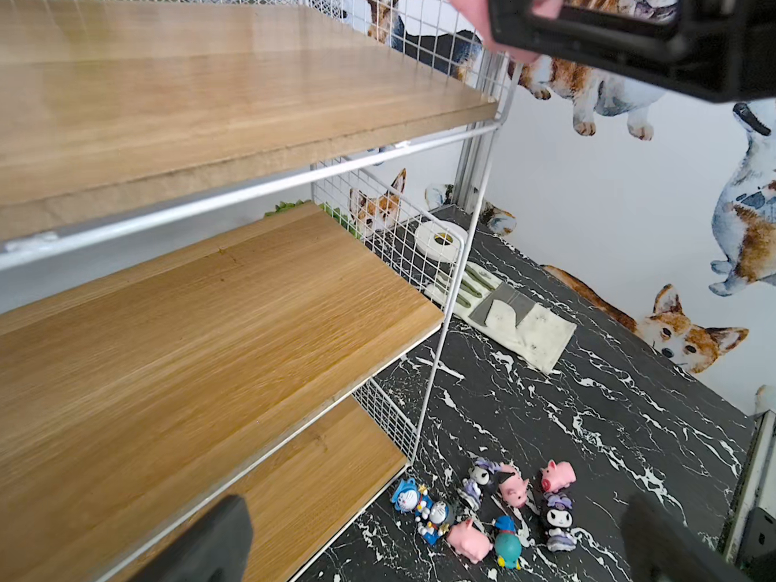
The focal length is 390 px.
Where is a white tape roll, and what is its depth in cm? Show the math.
Pixel: (437, 249)
Opposite edges: (414, 232), (459, 247)
Size in the image = sqrt((459 - 414)^2 + (247 - 232)^2) = 47 px
Actual size: about 10.0 cm
Depth = focal length * actual size / size in the image = 390 * 10.0 / 47 = 83.0 cm
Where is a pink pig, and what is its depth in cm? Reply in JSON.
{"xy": [468, 540], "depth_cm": 41.7}
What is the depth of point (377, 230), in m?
0.81
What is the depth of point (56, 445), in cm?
20.7
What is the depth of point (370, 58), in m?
0.22
